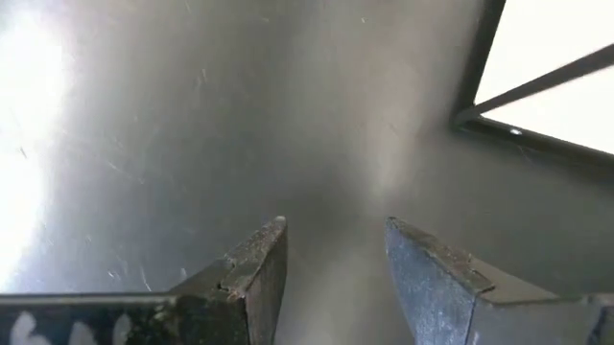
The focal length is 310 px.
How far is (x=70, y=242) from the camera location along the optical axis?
303 mm

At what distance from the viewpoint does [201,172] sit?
294 millimetres

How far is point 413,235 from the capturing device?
8.9 cm

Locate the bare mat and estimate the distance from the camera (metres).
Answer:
(287, 114), 0.288 metres

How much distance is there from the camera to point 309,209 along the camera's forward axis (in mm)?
286

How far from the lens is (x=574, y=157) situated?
0.25 meters

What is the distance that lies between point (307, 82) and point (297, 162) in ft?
0.24

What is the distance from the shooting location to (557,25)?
0.23 meters

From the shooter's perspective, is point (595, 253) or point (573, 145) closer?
point (573, 145)

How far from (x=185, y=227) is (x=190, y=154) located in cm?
6.9

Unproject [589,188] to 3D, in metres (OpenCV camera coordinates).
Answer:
(0.240, 0.011, 0.264)

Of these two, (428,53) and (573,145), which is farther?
(428,53)

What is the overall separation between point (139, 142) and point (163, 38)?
0.10 meters

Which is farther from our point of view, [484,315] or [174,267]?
[174,267]

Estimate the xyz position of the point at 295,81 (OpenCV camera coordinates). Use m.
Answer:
(-0.014, -0.087, 0.288)

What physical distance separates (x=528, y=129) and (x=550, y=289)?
0.474 feet

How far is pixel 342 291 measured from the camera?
0.926 feet

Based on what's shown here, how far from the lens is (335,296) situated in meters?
0.28
